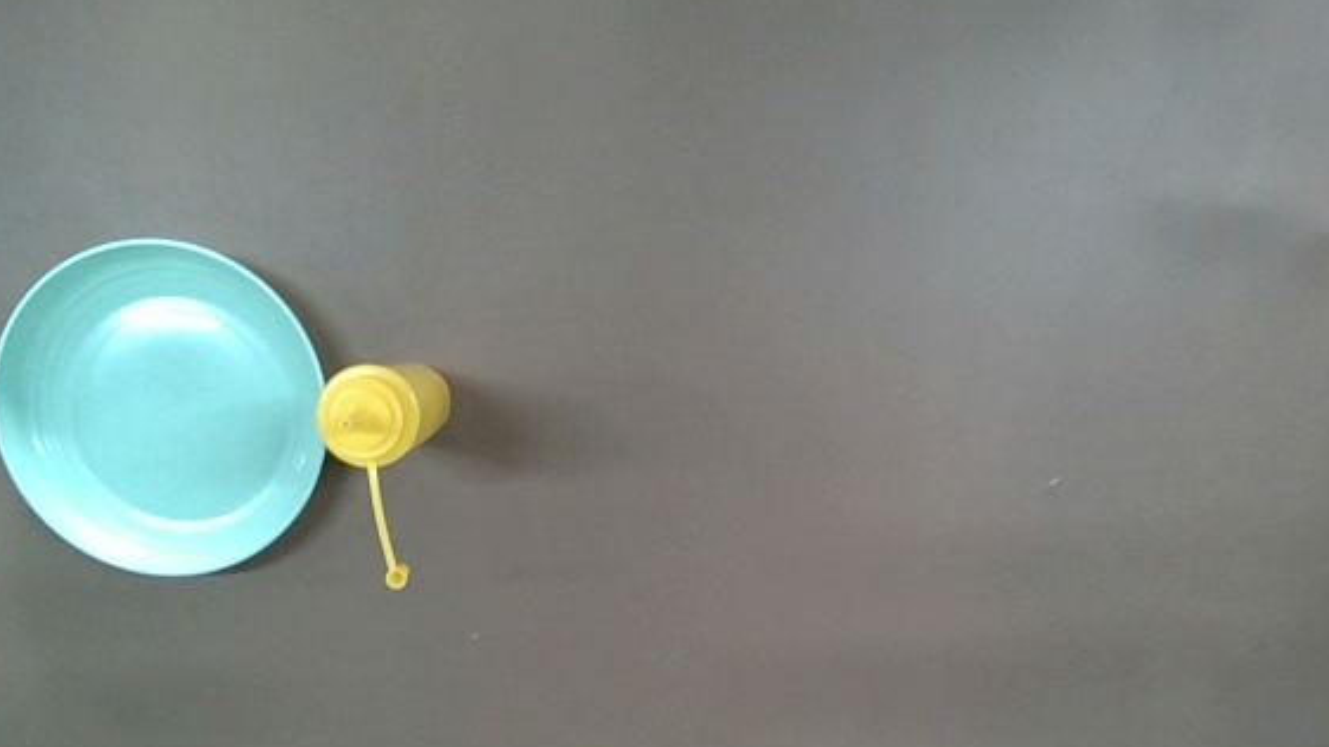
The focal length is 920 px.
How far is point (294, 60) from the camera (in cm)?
53.3
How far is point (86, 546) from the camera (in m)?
0.549
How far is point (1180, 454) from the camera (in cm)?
57.6
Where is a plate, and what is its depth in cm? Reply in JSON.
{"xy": [157, 382], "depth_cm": 55.5}
